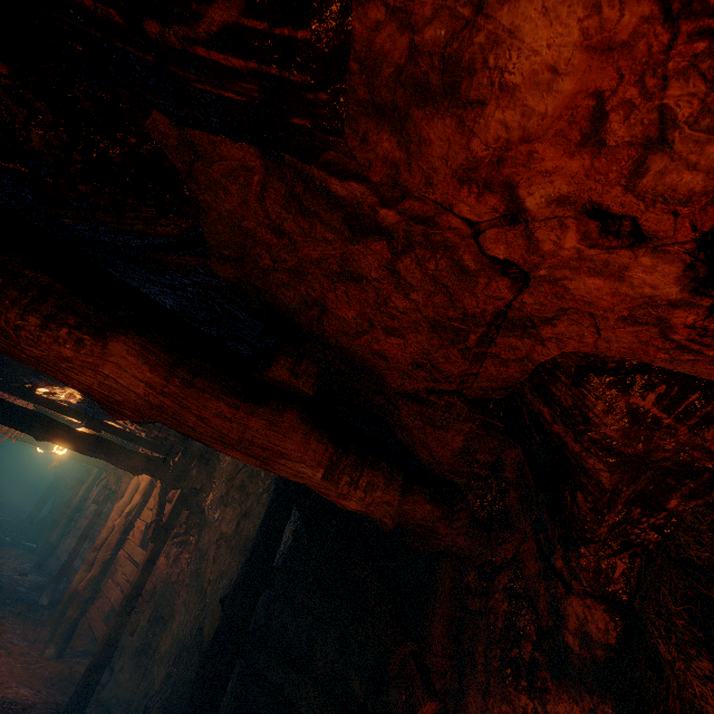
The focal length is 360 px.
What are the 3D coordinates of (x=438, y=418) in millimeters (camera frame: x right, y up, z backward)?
(557, -420, -2424)

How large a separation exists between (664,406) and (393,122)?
1.77 m

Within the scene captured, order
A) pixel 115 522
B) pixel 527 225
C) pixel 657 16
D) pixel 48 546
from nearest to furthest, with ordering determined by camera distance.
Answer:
1. pixel 657 16
2. pixel 527 225
3. pixel 115 522
4. pixel 48 546

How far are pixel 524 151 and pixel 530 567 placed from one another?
9.09ft

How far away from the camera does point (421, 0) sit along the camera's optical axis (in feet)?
2.86

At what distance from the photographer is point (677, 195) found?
1032mm

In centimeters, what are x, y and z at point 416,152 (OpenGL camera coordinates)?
(20, 68, -118)

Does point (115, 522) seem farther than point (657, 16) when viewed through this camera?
Yes

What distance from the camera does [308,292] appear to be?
75.1 inches

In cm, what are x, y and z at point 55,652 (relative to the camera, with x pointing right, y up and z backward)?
(-621, -607, -734)

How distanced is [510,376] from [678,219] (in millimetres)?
1085

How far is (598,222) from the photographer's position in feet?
3.90

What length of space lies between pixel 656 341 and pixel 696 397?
445 millimetres

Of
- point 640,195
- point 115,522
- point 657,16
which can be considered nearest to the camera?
point 657,16

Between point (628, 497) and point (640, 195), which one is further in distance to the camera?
point (628, 497)

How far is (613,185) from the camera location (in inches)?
42.6

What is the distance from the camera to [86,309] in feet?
4.00

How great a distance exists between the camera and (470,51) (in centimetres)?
94

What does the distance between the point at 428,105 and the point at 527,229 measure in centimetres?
55

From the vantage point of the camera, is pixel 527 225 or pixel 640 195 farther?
pixel 527 225

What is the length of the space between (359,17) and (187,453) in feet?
26.0

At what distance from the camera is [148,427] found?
6.89 m

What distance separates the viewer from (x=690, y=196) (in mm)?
1021
